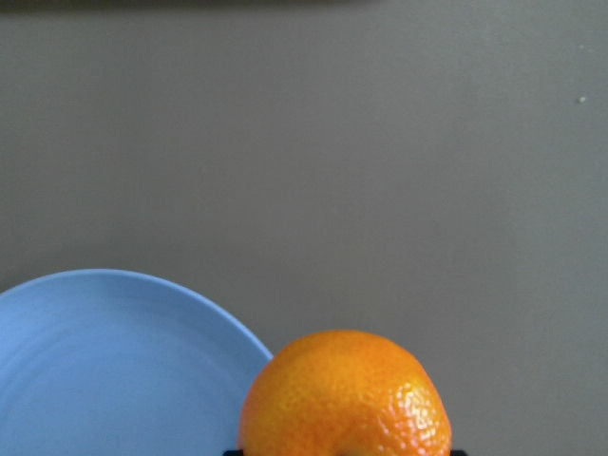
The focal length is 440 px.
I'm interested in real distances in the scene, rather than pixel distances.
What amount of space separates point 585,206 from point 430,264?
8.3cm

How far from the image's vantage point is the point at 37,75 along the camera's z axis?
0.868 ft

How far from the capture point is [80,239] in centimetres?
25.0

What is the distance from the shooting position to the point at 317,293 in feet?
0.76

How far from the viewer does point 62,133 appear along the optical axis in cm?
25.8

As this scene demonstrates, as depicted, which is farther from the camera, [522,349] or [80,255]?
[80,255]

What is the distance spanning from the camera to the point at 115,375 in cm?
23.4

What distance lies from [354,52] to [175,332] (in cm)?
17.9

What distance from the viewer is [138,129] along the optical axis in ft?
0.83

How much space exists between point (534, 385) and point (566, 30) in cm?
18.5

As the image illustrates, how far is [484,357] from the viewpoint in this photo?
21.9cm

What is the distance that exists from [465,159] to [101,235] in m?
0.20

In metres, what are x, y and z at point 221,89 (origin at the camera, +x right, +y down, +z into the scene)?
(-0.048, -0.078, 0.250)

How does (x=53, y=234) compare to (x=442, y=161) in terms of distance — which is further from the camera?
(x=53, y=234)

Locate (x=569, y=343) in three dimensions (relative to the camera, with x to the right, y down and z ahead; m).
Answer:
(0.130, 0.058, 0.216)

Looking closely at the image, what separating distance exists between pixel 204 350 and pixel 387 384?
0.399 ft

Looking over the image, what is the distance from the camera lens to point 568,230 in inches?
8.73

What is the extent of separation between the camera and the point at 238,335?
21.2cm

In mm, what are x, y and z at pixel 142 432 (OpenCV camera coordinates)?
(-85, 108, 229)

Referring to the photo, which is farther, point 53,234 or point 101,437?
point 53,234

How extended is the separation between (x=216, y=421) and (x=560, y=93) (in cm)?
24.6
